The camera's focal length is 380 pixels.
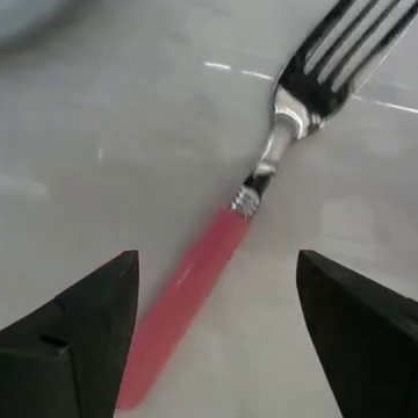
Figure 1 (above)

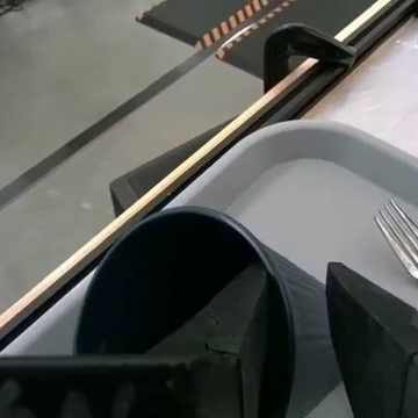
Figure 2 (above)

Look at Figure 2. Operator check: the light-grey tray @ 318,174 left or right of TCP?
That's right.
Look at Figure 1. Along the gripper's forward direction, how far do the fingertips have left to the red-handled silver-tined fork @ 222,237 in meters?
0.037 meters forward.
